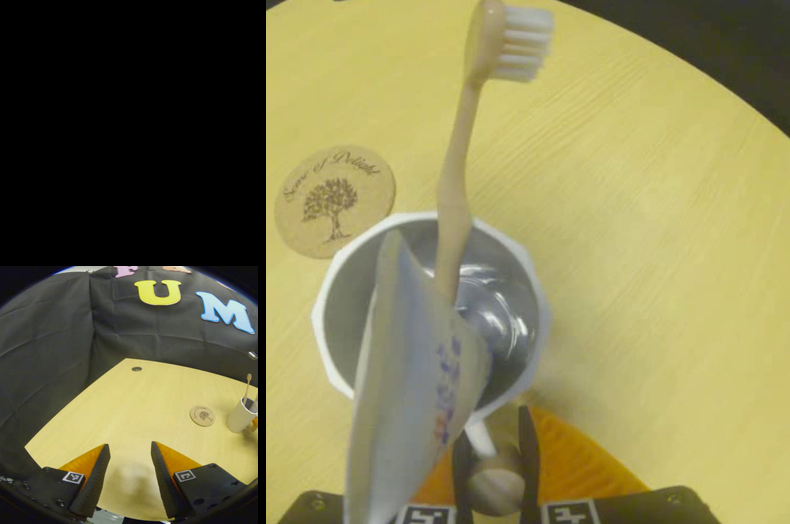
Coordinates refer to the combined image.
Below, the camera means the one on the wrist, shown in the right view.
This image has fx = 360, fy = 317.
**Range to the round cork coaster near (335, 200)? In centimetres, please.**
About 23.5 centimetres.

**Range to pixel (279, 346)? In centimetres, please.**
About 20.0 centimetres.

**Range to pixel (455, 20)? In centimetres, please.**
About 32.2 centimetres.

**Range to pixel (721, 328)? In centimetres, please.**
About 23.7 centimetres.

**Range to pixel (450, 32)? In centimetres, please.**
About 31.3 centimetres.

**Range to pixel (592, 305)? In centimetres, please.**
About 23.7 centimetres.

